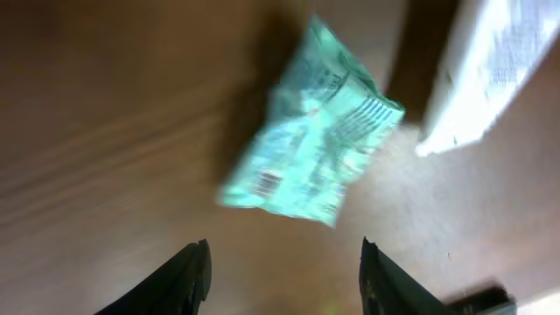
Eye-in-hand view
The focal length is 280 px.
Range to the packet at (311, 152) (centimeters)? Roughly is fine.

It's about 18 cm away.

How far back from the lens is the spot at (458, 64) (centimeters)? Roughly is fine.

16 cm or so.

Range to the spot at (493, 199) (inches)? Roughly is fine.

The camera is 10 in from the spot at (493, 199).

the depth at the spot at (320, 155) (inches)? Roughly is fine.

Close to 7 in.

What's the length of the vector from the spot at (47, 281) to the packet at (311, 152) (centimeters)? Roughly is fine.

It's about 24 cm.

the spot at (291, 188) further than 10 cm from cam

yes

